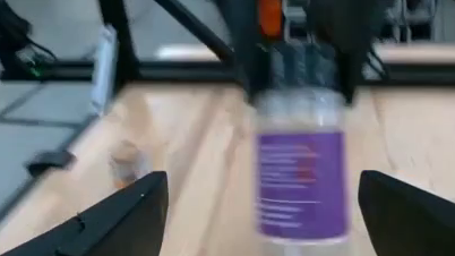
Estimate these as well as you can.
**wrist cam says up or down from the tool axis for the bottle at (300, 186)?**
Down, in the image.

**Relative to the gripper, how far over to the left or right is the bottle at (300, 186), in m?**
0.023 m right.

**What advance is still needed to bring the fingertips level with the bottle at (300, 186), in m?**
Approx. 0.052 m.

